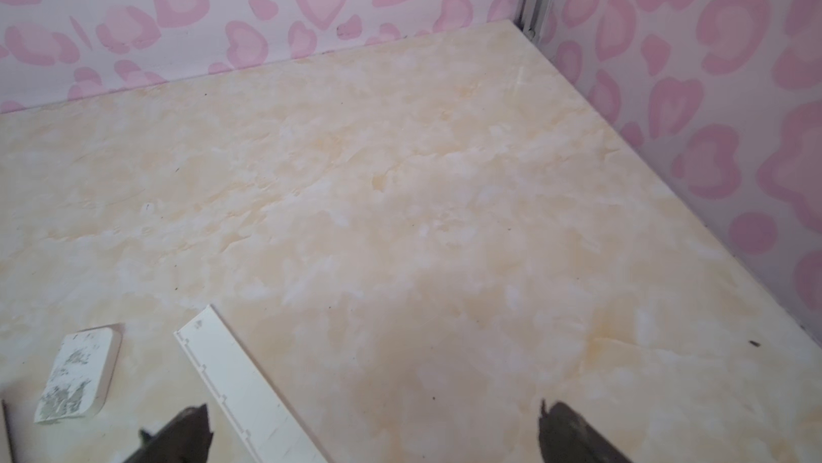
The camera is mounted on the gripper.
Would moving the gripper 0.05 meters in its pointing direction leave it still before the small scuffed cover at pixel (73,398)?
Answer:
Yep
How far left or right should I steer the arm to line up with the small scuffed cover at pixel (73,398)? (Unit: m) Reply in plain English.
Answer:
The side-to-side move that centers the gripper on the small scuffed cover at pixel (73,398) is 0.189 meters left.
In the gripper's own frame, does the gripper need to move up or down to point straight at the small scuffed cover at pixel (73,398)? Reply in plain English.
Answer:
To aim directly at the small scuffed cover at pixel (73,398), the end effector must shift, in its own frame, down.
